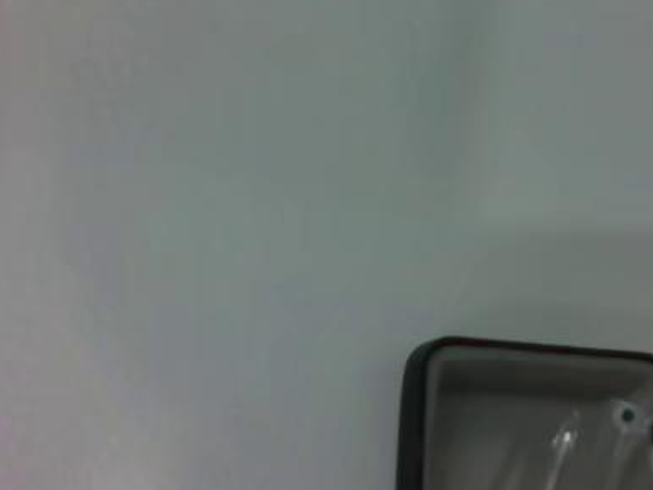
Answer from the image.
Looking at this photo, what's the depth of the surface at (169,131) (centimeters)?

25.4 centimeters

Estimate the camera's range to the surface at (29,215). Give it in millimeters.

243 millimeters

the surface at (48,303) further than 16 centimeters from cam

yes

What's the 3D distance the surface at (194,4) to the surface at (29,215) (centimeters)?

6.6 centimeters

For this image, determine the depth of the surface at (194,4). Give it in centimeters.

26.0 centimeters

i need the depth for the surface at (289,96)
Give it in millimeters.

263 millimeters

